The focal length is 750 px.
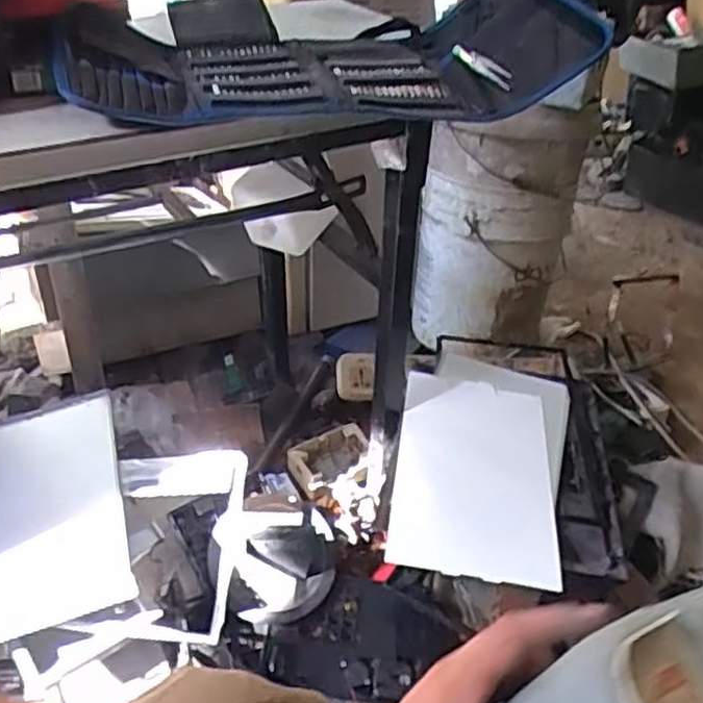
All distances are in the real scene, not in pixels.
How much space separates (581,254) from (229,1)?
1.422m

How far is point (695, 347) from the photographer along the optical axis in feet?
5.429

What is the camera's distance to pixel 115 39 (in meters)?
0.710

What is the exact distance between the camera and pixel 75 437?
1.005 meters

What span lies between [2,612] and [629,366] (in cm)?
122.3

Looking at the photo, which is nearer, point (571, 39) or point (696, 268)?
point (571, 39)

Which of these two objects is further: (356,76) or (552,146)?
(552,146)

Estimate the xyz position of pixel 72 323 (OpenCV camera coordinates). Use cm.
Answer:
(-45.1, -4.5, 120.3)

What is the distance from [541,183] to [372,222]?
0.495 m

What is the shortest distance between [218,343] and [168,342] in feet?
0.328

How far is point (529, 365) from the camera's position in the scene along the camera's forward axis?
125.7 centimetres

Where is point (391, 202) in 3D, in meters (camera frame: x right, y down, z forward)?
(0.048, -0.180, 0.909)

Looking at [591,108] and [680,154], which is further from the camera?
[680,154]

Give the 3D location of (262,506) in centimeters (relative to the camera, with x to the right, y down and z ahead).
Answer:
(-11.9, 20.9, 101.2)

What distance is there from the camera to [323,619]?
977 millimetres

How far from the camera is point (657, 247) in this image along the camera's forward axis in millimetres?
2095

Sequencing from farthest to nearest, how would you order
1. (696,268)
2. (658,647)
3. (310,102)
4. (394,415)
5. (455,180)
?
(696,268)
(455,180)
(394,415)
(310,102)
(658,647)

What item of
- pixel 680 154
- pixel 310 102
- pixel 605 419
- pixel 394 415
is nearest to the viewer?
pixel 310 102

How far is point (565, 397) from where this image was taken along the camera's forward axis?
1.161m

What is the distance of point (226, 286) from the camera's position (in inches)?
56.11

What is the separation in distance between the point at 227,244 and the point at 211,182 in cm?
29.5

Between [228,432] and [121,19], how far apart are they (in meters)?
0.722

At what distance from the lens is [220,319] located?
149.5 centimetres
